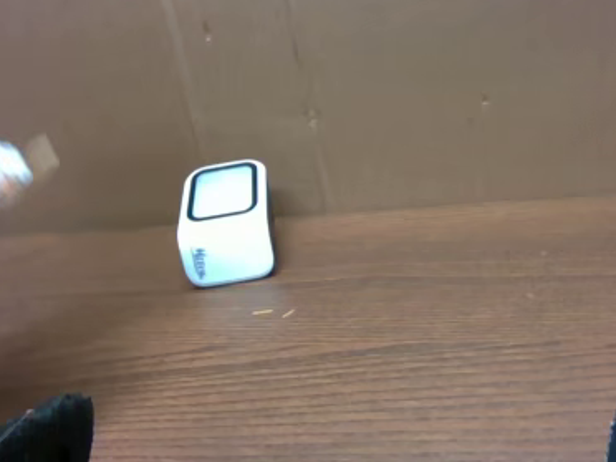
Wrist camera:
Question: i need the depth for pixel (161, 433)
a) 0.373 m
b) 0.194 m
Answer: a

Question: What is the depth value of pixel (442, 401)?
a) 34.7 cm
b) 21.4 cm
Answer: a

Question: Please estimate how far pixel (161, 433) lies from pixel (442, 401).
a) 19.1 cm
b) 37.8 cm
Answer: a

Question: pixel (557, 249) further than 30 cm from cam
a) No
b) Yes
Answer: b

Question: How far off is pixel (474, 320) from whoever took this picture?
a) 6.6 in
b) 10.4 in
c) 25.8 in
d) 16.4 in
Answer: d

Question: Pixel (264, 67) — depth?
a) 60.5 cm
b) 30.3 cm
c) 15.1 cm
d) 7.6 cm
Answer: a

